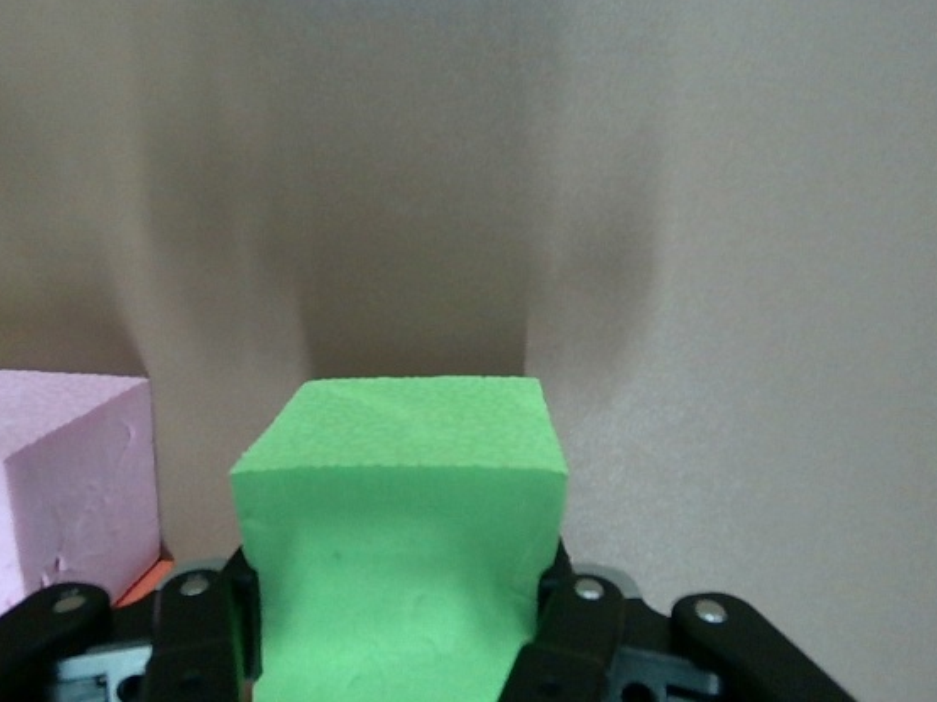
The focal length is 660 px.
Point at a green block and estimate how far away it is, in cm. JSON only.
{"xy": [401, 499], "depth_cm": 11.2}
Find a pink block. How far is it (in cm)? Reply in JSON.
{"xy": [29, 464], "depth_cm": 15.6}
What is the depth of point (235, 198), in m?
0.190
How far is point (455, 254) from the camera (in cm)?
18.6
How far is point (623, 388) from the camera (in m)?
0.188
